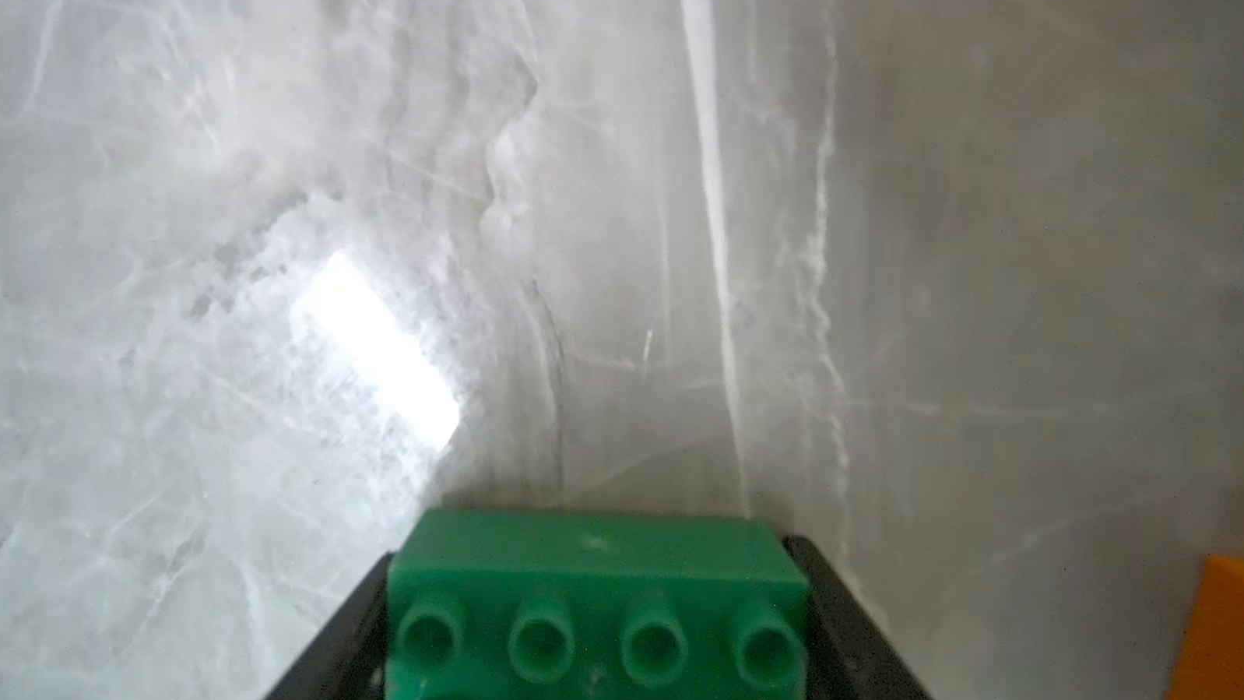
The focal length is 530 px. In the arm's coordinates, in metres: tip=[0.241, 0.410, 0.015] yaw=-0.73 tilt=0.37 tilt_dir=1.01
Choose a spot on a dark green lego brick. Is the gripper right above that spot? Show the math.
Dark green lego brick: at (582, 634)
Going straight down, the gripper lands at: (569, 583)
Error right in the picture ≈ 0.003 m
Error up in the picture ≈ 0.004 m
Picture right, in the arm's axes = (cos(yaw), sin(yaw)) = (cos(-0.73), sin(-0.73)) = (0.745, -0.667)
Picture up, in the arm's axes = (-sin(yaw), cos(yaw)) = (0.667, 0.745)
Move = error right × picture right + error up × picture up = 0.003 × (0.745, -0.667) + 0.004 × (0.667, 0.745) = (0.005, 0.001) m
Target = tip + move = (0.241, 0.410) + (0.005, 0.001) = (0.246, 0.411) m
Length of the move = √(0.005² + 0.001²) = 0.005 m
Lined up (within 0.02 m)? 0.005 < 0.02, so yes
